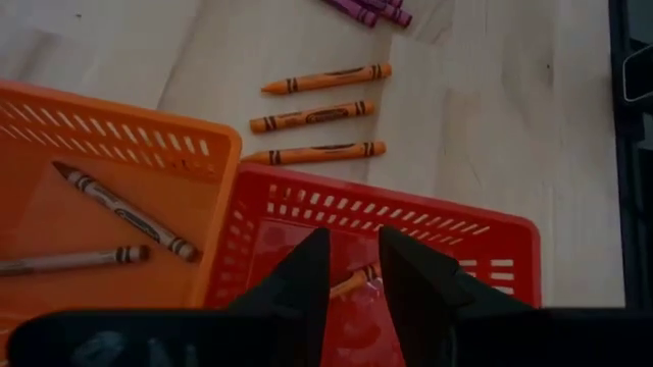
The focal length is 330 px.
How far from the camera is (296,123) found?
0.22 m

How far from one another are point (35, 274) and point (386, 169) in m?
0.21

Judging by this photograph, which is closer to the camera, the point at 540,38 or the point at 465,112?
the point at 465,112

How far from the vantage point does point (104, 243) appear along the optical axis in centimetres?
17.9

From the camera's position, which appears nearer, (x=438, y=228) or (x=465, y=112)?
(x=438, y=228)

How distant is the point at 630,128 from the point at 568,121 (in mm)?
54

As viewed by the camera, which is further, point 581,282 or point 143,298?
point 581,282

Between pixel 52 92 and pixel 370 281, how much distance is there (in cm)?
18.4

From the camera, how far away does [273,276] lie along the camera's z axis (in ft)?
0.23

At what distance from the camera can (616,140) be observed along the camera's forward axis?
0.27 m

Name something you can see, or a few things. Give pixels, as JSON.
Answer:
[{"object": "red basket", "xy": [388, 220]}]

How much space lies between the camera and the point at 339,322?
0.19 metres

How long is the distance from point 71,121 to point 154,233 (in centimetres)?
6.8

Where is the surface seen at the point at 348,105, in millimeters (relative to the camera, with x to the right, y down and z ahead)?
(13, -55, 225)

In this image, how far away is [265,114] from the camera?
8.50 inches

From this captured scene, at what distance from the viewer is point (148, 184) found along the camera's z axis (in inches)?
7.51

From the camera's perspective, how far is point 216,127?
0.15 metres

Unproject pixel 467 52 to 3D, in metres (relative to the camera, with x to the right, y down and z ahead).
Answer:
(0.110, -0.106, 0.260)
